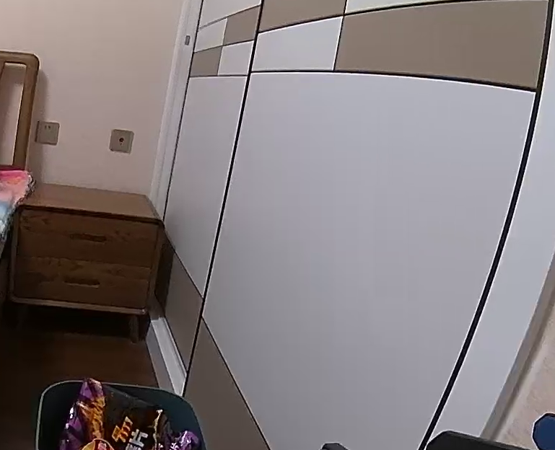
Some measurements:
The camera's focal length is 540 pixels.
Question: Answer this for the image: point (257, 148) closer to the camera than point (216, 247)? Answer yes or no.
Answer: yes

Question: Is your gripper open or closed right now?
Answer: Can't tell from this view.

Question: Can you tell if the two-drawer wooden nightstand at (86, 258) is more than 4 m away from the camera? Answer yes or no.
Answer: no

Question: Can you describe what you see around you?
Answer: I'm in a bedroom beside a large wardrobe with white and tan panels. A wooden nightstand stands against the far wall, next to the edge of a bed with a wooden headboard. In the foreground there is a dark bin with a shiny purple and black snack-style packet in it.

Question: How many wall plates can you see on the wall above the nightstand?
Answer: There are two wall plates above it.

